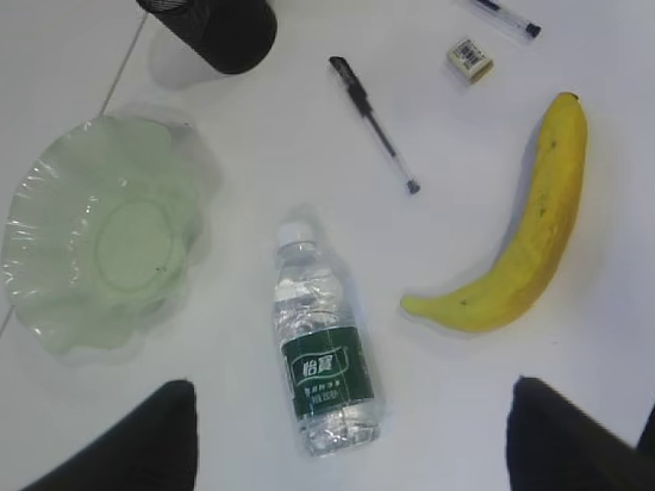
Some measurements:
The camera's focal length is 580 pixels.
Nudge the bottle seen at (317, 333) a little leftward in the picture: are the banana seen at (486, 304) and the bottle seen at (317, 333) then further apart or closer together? further apart
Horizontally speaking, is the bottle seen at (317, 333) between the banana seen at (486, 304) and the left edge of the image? yes
